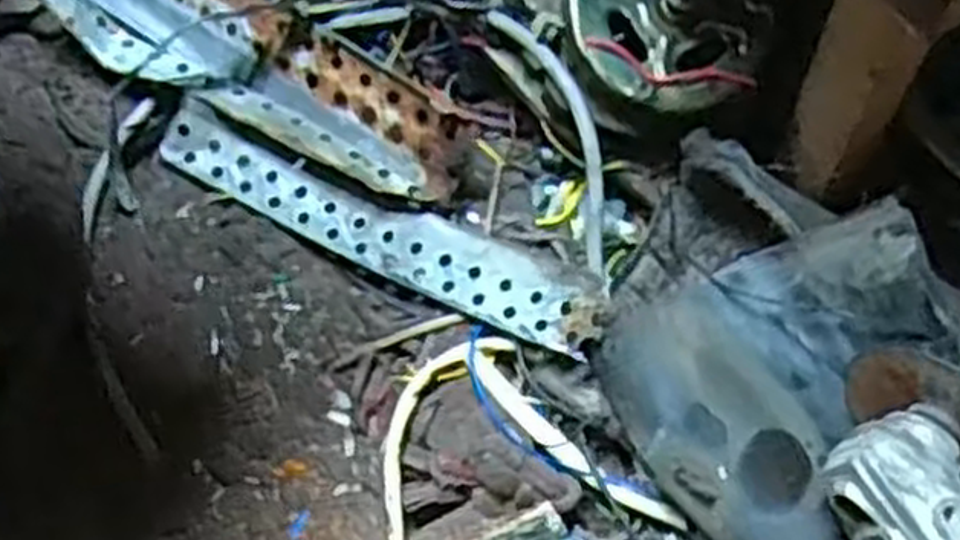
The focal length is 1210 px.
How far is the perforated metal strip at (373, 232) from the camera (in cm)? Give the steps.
Edges: (163, 135), (596, 326)
True span ≈ 25.5 cm
Span in the image = √((596 − 163)² + (326 − 135)²) = 473 px
Distance = focal length × true span / span in the image = 1210 × 25.5 / 473 = 65.2 cm
